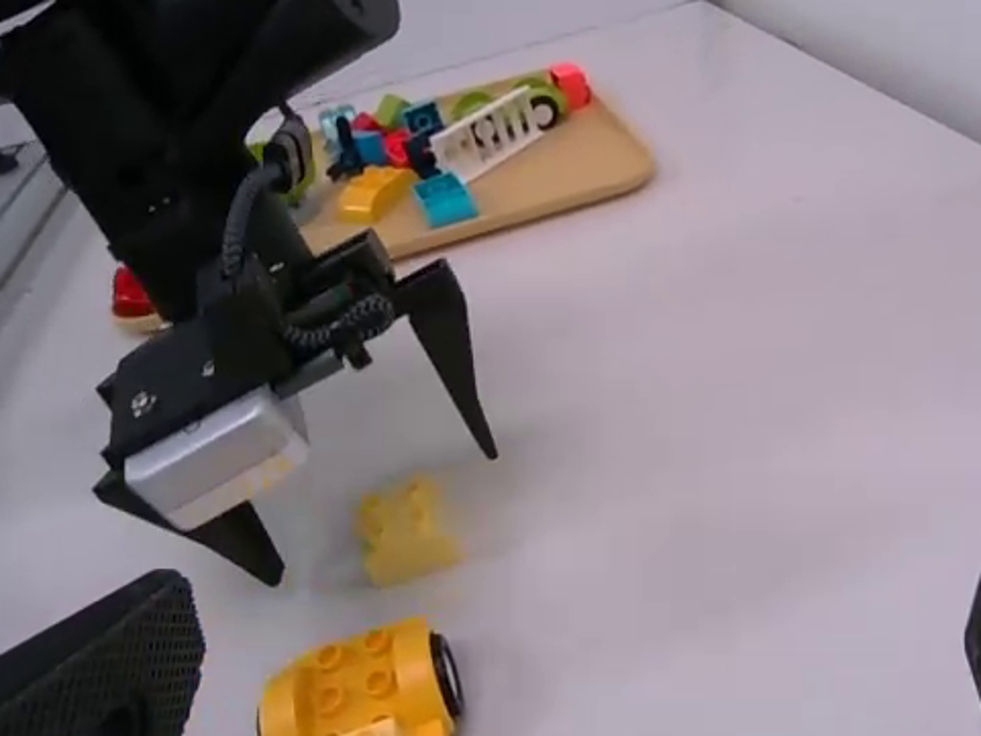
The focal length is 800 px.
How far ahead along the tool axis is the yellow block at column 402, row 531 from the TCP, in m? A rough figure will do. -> It's 0.17 metres.
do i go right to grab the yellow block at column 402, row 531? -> no
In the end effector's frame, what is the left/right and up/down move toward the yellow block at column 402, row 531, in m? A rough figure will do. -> Shift 0.07 metres left and 0.14 metres down.
